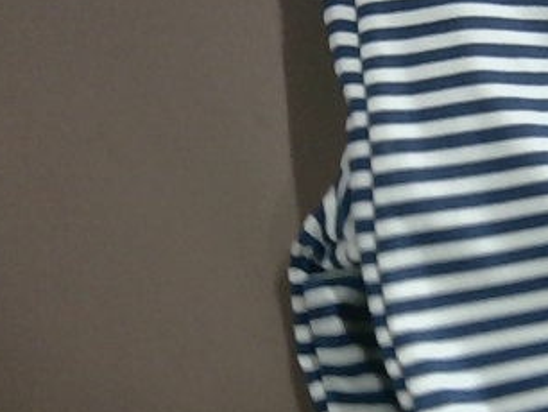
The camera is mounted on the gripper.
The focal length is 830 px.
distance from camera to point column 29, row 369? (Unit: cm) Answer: 18.0 cm.
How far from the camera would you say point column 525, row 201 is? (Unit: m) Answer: 0.182 m.
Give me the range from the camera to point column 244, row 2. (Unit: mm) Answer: 199 mm.
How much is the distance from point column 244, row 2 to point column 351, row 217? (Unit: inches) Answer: 2.4 in.
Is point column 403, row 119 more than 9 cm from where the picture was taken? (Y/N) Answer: Y.
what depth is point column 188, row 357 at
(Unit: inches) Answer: 7.2 in.
